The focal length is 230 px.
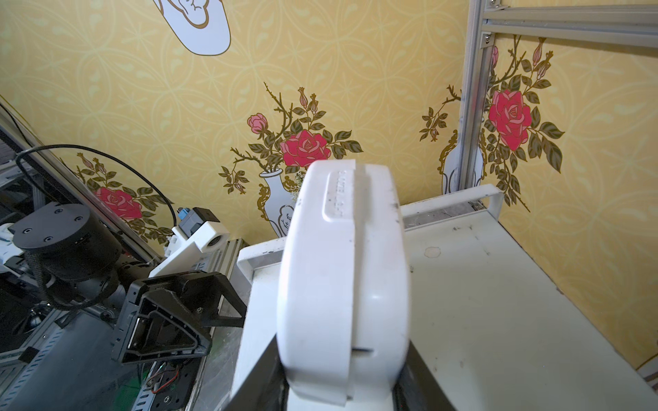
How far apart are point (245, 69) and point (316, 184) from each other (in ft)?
1.754

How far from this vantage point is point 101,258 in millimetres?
231

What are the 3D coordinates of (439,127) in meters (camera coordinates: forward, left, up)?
(0.640, -0.285, 0.205)

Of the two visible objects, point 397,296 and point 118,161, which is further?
point 118,161

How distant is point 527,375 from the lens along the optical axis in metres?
0.112

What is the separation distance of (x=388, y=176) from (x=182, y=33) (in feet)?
1.867

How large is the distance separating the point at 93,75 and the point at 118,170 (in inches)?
8.24

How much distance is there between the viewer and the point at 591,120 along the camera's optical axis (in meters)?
0.345

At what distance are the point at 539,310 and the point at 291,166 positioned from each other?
598 mm

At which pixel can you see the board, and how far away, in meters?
[480, 285], 0.149 meters

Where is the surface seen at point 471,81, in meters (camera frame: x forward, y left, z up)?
(0.555, -0.325, 0.280)

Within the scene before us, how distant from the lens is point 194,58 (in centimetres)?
47.7

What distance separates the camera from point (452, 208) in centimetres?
19.2

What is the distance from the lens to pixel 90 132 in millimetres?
525

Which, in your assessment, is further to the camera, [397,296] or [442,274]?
[442,274]

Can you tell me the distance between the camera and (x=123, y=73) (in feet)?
1.554

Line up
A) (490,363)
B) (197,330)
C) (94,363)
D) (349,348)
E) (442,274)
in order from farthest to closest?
(94,363) > (197,330) > (442,274) > (490,363) > (349,348)

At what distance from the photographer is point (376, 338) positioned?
2.50 inches
